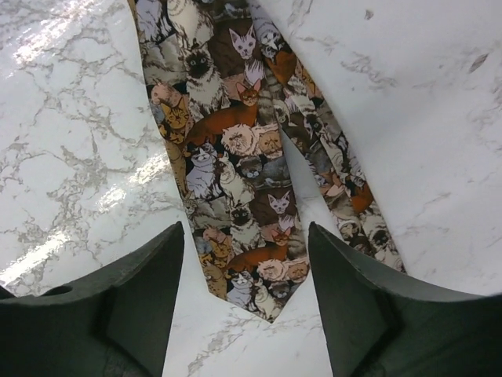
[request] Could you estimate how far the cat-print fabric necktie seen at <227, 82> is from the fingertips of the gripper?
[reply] roughly 8.3 cm
